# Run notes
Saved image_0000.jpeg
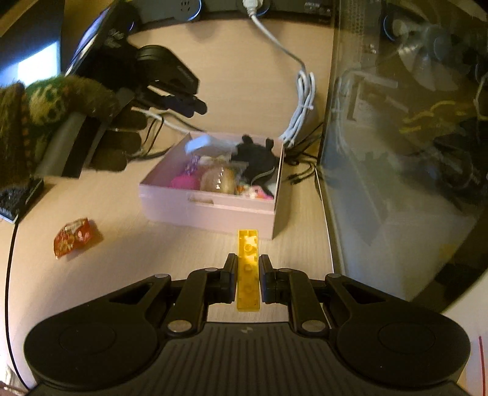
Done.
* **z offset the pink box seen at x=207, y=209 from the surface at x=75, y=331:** 25 cm
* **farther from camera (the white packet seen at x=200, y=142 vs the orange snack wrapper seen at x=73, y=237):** the white packet
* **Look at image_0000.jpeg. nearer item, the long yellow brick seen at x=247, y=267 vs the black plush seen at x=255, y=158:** the long yellow brick
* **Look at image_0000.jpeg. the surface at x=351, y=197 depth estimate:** 25 cm
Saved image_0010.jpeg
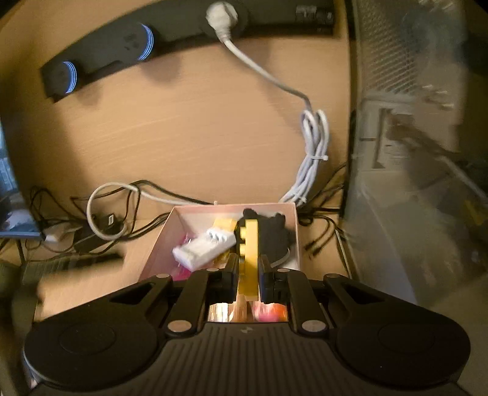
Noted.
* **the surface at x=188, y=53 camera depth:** 24 cm
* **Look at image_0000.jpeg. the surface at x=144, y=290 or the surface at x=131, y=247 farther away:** the surface at x=131, y=247
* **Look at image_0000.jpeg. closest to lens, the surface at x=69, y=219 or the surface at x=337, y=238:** the surface at x=337, y=238
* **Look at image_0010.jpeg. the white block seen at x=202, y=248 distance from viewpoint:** 28 cm
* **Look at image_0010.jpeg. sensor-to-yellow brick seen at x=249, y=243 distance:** 13 cm
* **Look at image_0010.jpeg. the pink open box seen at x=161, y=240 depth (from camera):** 31 cm
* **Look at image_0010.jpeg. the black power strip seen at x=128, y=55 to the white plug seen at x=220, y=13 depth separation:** 4 cm
